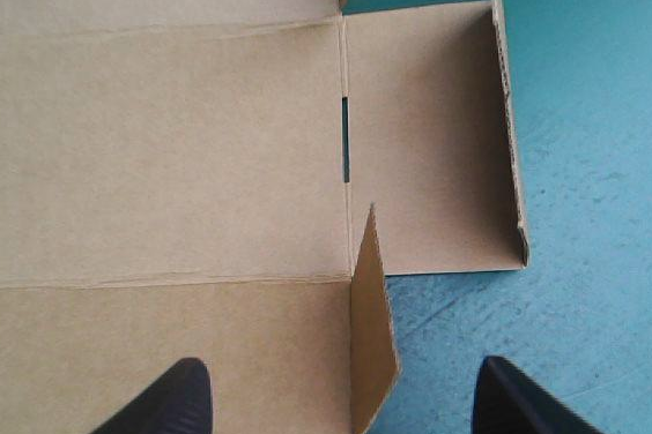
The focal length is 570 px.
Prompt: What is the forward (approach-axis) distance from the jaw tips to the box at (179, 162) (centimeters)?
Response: Around 25.3 cm

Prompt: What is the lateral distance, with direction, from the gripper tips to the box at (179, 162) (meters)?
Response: 0.098 m to the left

